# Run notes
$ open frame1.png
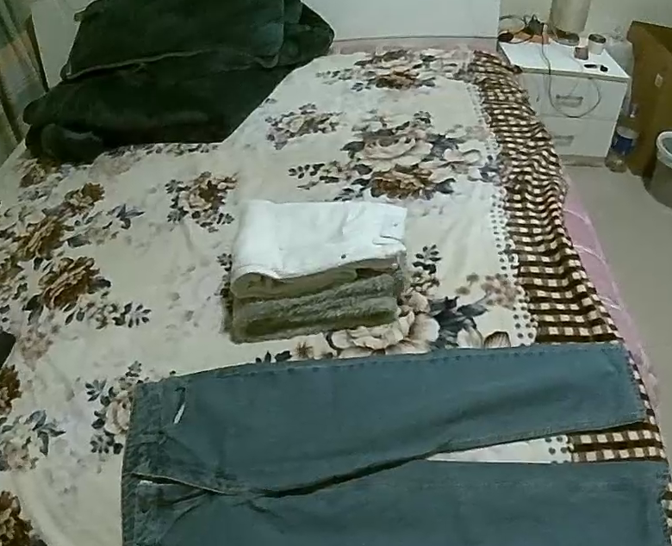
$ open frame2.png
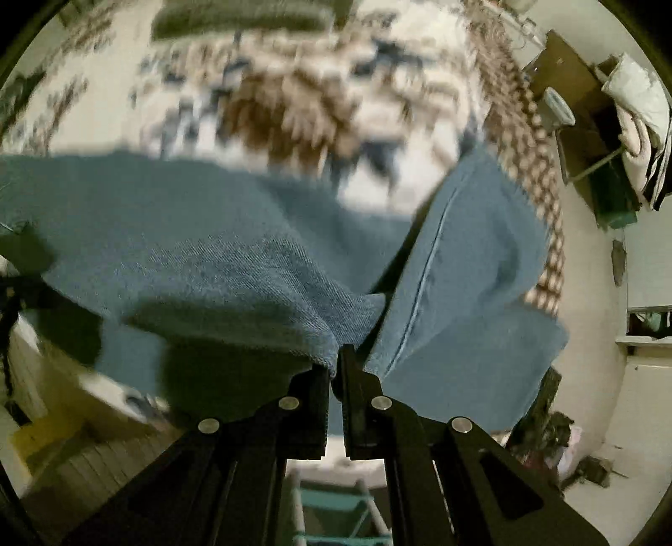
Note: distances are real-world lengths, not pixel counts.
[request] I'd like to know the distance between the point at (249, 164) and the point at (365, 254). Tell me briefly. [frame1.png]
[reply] About 0.62 metres apart.
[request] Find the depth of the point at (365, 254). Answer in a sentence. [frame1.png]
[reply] I'd estimate 0.92 metres.
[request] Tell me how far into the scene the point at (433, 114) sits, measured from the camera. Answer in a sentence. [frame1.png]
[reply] It's about 1.47 metres away.
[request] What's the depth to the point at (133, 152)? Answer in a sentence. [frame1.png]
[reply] It's about 1.50 metres away.
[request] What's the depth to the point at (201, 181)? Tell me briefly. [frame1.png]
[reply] 1.36 metres or so.
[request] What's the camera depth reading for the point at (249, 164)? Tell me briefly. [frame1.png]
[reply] Looks like 1.39 metres.
